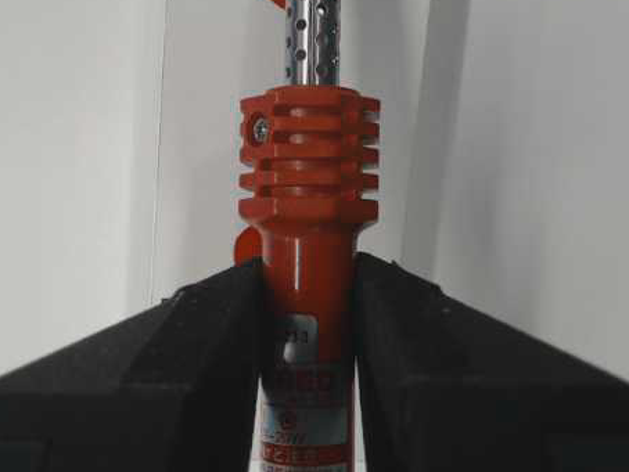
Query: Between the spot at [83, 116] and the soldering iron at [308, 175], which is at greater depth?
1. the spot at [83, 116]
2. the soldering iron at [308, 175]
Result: 1. the spot at [83, 116]
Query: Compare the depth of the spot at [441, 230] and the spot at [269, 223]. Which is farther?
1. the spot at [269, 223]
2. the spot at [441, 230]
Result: 2. the spot at [441, 230]
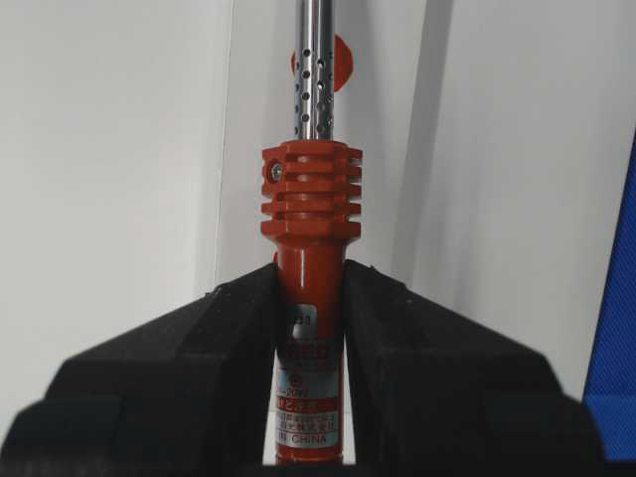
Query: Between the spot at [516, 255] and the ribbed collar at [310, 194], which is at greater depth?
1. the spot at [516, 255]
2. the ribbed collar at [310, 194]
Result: 1. the spot at [516, 255]
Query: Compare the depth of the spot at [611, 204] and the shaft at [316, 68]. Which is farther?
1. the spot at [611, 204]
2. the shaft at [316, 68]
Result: 1. the spot at [611, 204]
